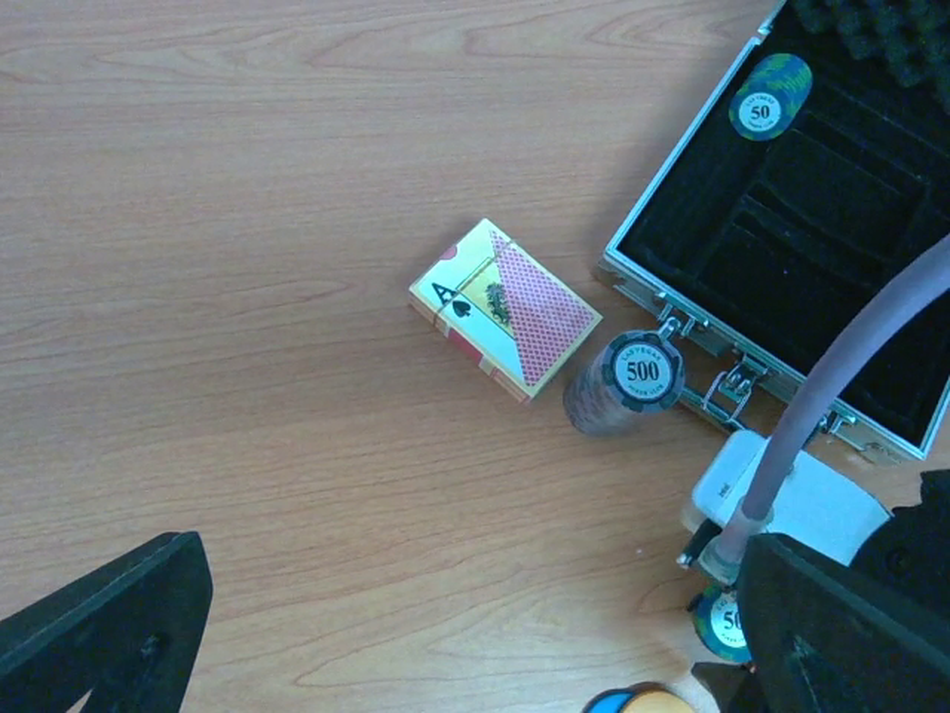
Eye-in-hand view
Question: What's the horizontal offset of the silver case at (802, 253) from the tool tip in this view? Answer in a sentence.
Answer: Lining my fingers up with the silver case at (802, 253) takes a sideways move of 20.7 cm to the right.

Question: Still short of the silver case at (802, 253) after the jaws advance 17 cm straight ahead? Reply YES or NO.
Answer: YES.

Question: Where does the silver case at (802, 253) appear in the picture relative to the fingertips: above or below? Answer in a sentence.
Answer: The silver case at (802, 253) appears above the fingertips in the picture.

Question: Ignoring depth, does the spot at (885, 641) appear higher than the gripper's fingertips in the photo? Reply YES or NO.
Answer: NO.

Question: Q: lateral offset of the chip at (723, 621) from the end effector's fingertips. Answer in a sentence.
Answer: Laterally, the chip at (723, 621) lies away from the gripper tips by 12.3 cm to the right.

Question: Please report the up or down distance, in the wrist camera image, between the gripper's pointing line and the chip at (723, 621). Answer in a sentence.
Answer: Looking through the wrist camera, the vertical separation between the gripper's forward line and the chip at (723, 621) is 16.3 cm down.

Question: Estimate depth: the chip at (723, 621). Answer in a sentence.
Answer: The distance between the lens and the chip at (723, 621) is 28.1 cm.

